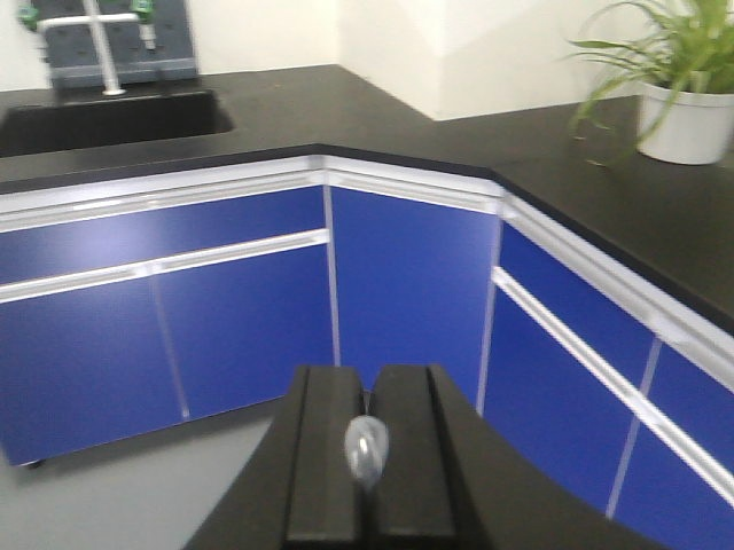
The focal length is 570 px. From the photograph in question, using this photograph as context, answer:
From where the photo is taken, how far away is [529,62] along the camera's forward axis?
1.281 metres

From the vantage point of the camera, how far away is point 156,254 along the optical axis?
1173 millimetres

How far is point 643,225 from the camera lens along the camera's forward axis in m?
0.814

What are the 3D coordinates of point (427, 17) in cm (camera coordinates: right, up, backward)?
(13.0, 51.7, -122.6)

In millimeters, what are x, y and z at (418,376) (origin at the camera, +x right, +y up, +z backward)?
(10, -24, -112)

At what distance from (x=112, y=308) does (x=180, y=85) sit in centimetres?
71.3

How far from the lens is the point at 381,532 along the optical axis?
73 mm

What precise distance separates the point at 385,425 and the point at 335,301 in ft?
4.203

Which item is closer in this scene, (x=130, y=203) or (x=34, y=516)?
(x=130, y=203)

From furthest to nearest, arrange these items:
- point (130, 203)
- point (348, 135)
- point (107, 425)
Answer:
point (107, 425) > point (348, 135) > point (130, 203)

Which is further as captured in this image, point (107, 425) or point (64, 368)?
point (107, 425)

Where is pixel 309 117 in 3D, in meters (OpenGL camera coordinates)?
(-0.134, 0.325, -1.314)

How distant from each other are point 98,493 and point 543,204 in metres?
1.148

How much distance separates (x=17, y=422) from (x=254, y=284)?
584 mm

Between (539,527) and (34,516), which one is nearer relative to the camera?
(539,527)

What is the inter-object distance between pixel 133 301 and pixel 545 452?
887 mm

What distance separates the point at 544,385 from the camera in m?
1.044

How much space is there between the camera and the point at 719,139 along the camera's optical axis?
0.989m

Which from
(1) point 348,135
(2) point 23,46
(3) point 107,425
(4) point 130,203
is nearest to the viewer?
(4) point 130,203

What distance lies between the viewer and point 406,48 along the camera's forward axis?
53.17 inches

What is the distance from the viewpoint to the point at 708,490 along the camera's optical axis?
73.0 cm

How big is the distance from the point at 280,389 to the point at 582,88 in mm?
1040

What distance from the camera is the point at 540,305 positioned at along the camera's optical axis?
100.9 cm
